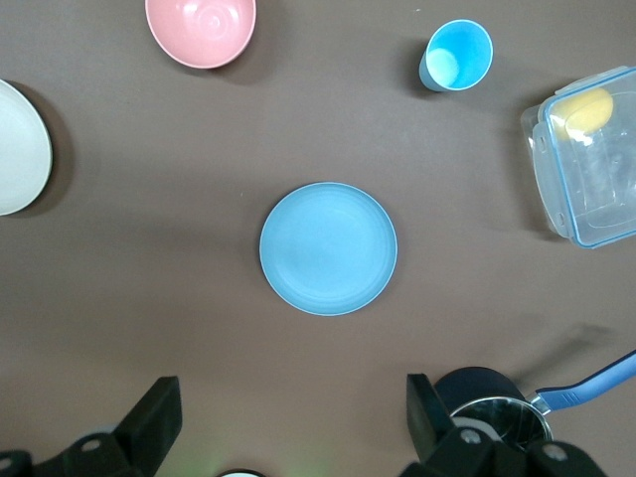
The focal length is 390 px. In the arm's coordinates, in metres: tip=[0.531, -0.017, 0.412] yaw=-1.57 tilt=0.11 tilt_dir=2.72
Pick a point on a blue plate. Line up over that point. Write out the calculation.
Blue plate: pixel (328, 238)
Going straight down, the gripper lands at: (323, 219)
Gap right in the picture ~ 0.008 m
Gap up in the picture ~ -0.028 m
Picture right, in the arm's axes = (cos(yaw), sin(yaw)) = (cos(-1.57), sin(-1.57)) = (0.001, -1.000)
Picture up, in the arm's axes = (-sin(yaw), cos(yaw)) = (1.000, 0.001)
Move = gap right * picture right + gap up * picture up = 0.008 * (0.001, -1.000) + (-0.028) * (1.000, 0.001) = (-0.028, -0.008) m
Target = tip + move = (0.531, -0.017) + (-0.028, -0.008) = (0.503, -0.025) m
Length of the move = sqrt((-0.028)**2 + (-0.008)**2) = 0.029 m
Lined up to begin with (within 0.02 m)? 0.029 >= 0.02, so no
